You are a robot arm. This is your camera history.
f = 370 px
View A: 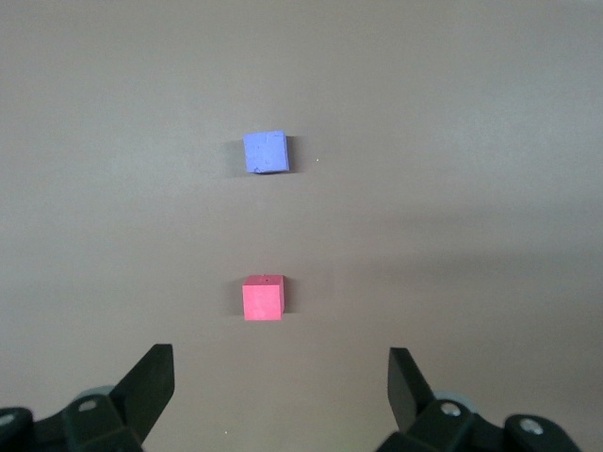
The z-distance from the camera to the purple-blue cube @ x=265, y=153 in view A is 0.56 m.
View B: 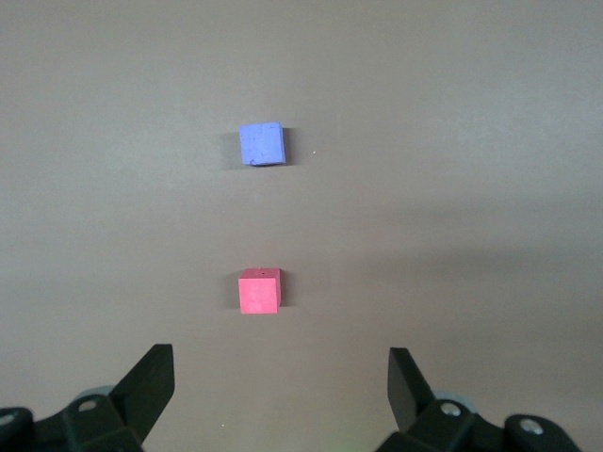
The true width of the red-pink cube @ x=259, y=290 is 0.07 m.
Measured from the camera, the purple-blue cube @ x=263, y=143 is 0.55 m away.
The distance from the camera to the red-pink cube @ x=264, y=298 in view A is 0.59 m.
